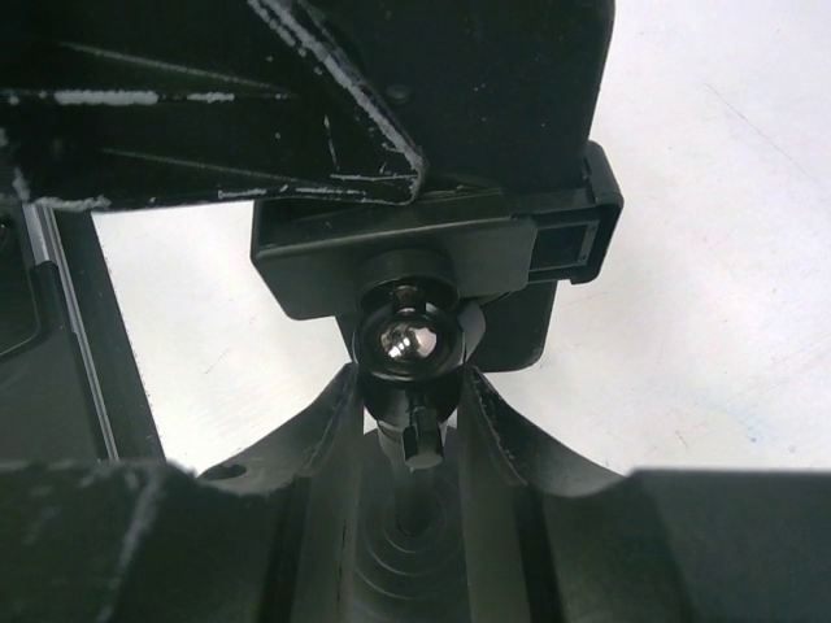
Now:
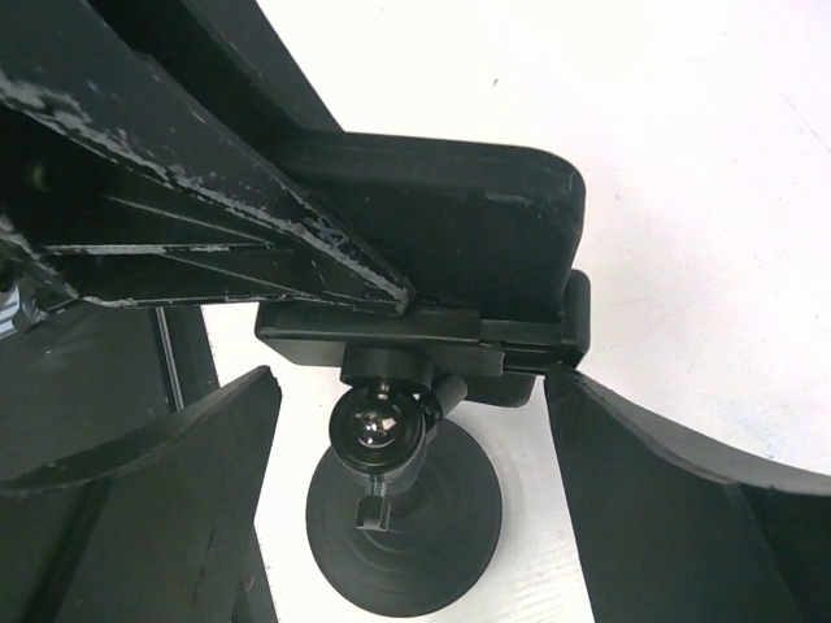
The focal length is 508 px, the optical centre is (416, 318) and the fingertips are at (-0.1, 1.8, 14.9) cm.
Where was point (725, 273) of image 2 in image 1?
[675, 259]
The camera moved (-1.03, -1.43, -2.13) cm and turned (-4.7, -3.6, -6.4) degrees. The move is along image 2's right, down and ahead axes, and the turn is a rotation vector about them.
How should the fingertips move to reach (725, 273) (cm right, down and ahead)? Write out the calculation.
Same point in image 1: (675, 259)
Lens distortion: small
Without the rotation = (675, 259) rotated by (4.7, 3.6, 6.4) degrees = (727, 246)
Disparity in y = 246 - 273 = -27 px
Pixels from centre = 246 - 318 = -72 px
Depth = (focal length * move down - pixels from centre * move ahead) / disparity = (508 * (-1.43) - (-72) * (-2.13)) / (-27) = (-726.44 - 153.36) / (-27) = -879.8 / (-27) = 32.6 cm
Right of the camera ≈ 20.0 cm
Down from the camera ≈ -3.0 cm
Offset = (right, down, depth) - fingertips = (20.0, -3.0, 32.6) - (-0.1, 1.8, 14.9) = (20.1, -4.8, 17.7) cm
Between the fingers? no
